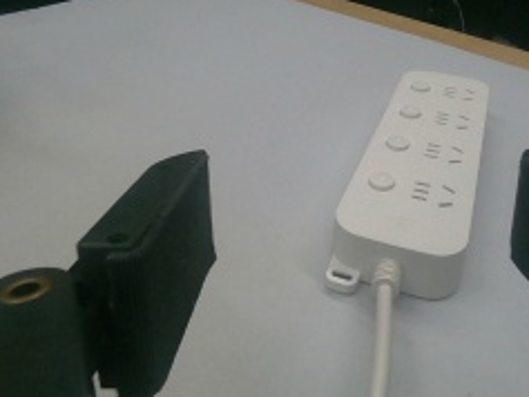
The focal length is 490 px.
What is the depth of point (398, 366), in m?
0.210
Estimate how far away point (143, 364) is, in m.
0.070
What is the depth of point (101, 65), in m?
0.460
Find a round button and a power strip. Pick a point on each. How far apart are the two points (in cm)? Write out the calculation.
Round button: pixel (380, 179), depth ~ 26.8 cm
Power strip: pixel (405, 206), depth ~ 25.1 cm
Gap across the image ~ 1.7 cm
Depth gap = 26.8 - 25.1 = 1.7 cm
Total distance = sqrt(gap across the image**2 + depth gap**2) = sqrt(1.7**2 + 1.7**2) = 2.4 cm
